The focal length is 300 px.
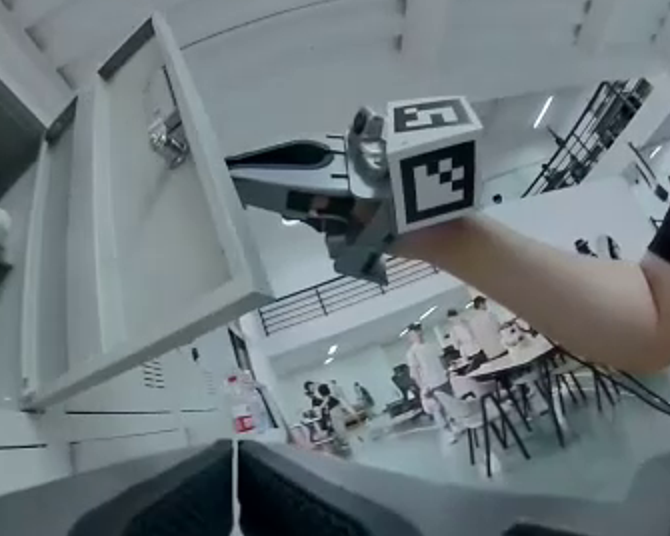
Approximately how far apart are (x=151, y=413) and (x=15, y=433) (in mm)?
244

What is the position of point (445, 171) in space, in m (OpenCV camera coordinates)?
(0.074, -0.063, 0.204)

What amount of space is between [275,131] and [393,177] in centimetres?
182.0

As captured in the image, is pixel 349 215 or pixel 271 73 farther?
pixel 271 73

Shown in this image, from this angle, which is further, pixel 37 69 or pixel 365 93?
pixel 365 93

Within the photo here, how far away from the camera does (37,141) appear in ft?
0.98

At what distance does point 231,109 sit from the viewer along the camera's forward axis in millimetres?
1545

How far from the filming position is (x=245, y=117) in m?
1.63

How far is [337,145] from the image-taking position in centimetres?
25.3

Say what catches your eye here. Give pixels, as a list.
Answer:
- open door (131,241)

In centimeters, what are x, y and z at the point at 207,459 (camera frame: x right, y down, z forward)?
(-3.8, 6.4, 8.2)

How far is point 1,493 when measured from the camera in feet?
0.30

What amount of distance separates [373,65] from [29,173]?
1.91 m

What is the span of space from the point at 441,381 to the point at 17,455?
4.13 metres

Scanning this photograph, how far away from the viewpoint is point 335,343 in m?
6.09

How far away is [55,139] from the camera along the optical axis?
297mm

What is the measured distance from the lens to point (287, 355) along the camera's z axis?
6120 millimetres

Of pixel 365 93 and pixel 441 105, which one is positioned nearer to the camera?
pixel 441 105
